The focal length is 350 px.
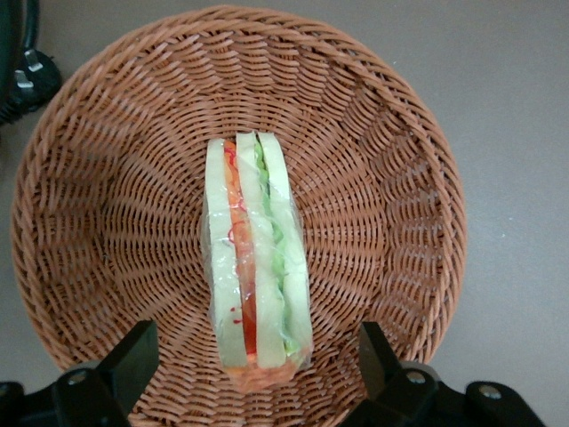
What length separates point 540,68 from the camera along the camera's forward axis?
0.849ft

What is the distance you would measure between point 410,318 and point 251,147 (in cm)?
15.5

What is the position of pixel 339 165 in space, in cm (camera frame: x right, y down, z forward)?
(3.8, -3.8, 25.0)

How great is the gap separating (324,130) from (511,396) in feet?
0.635

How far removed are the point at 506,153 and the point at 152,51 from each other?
0.866 ft

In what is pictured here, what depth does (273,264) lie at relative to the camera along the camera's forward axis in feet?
0.569

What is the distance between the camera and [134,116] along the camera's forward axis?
0.244 meters

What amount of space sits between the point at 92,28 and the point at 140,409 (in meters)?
0.282

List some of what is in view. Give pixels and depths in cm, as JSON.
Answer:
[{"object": "reddish-brown wicker basket", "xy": [391, 178], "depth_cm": 24.2}, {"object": "sandwich", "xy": [256, 267], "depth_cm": 17.1}]

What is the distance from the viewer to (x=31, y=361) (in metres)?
0.289

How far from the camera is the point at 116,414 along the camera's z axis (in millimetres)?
84

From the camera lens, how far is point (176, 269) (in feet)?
0.865

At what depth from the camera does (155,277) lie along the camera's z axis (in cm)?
26.5

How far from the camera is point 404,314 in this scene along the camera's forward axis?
0.780ft

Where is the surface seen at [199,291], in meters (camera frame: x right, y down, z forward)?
(-0.067, 0.056, 0.265)

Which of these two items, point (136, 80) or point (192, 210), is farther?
point (192, 210)

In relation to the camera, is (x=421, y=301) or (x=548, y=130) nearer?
(x=421, y=301)
